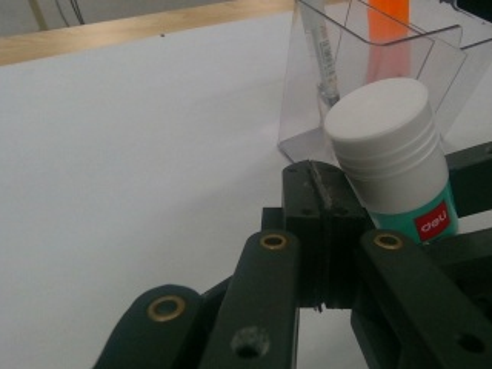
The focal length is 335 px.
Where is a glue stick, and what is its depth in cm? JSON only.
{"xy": [399, 157], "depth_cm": 7.8}
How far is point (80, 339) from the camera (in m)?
0.148
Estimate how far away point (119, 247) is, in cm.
18.0
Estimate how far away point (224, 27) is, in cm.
37.0
